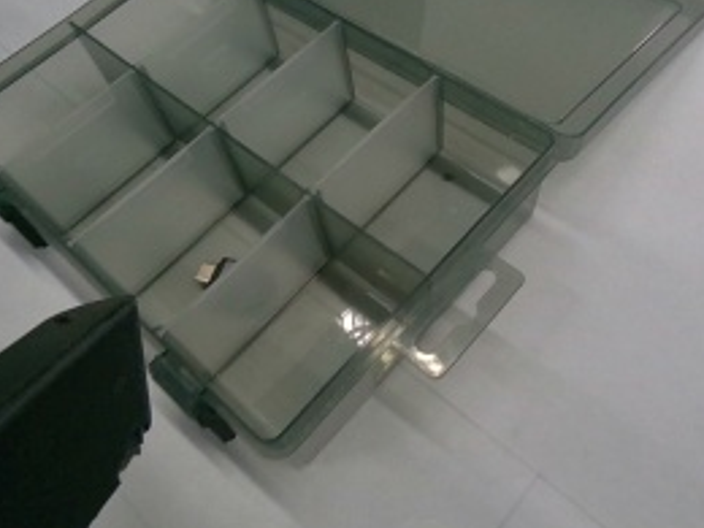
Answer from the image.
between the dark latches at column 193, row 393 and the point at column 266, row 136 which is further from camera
The point at column 266, row 136

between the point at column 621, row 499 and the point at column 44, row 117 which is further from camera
The point at column 44, row 117

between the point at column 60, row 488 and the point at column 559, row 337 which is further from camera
The point at column 559, row 337

